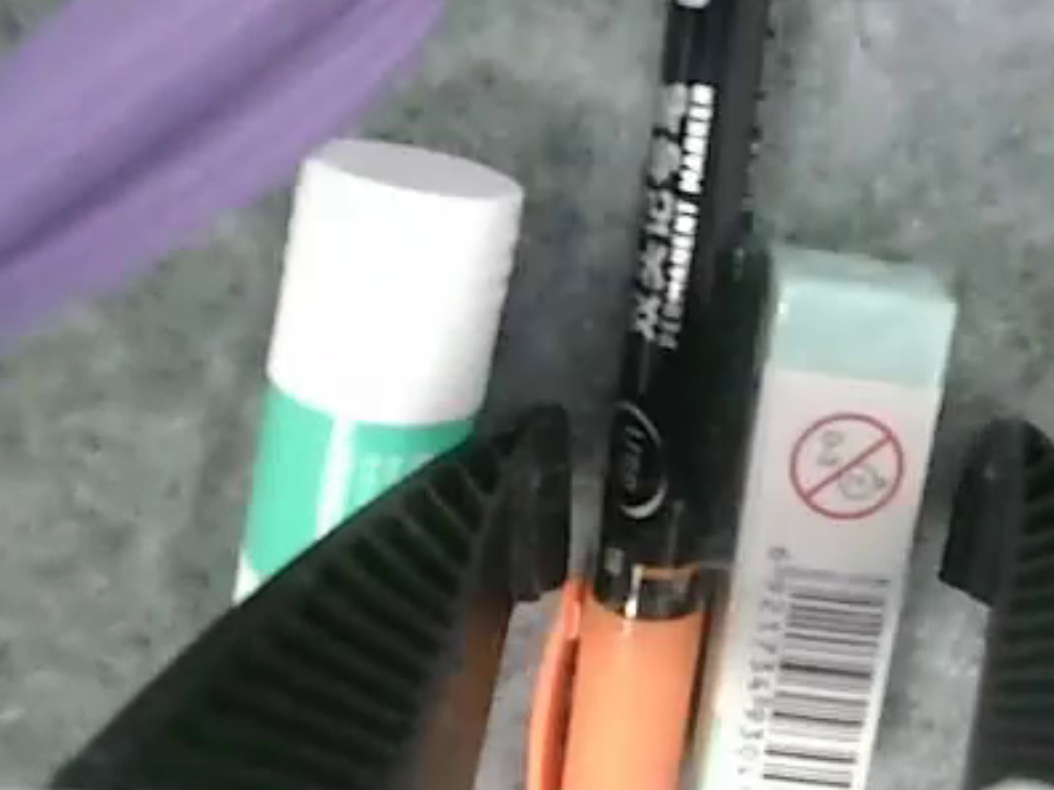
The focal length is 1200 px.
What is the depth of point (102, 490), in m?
0.131
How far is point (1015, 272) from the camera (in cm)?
12.0
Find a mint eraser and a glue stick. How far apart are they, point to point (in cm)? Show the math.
Mint eraser: pixel (829, 530), depth ~ 11.0 cm
Glue stick: pixel (384, 333), depth ~ 10.7 cm
Difference in the image plane ~ 4.4 cm
Depth difference = 11.0 - 10.7 = 0.3 cm
Distance = sqrt(difference in the image plane**2 + depth difference**2) = sqrt(4.4**2 + 0.3**2) = 4.4 cm
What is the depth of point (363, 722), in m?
0.087
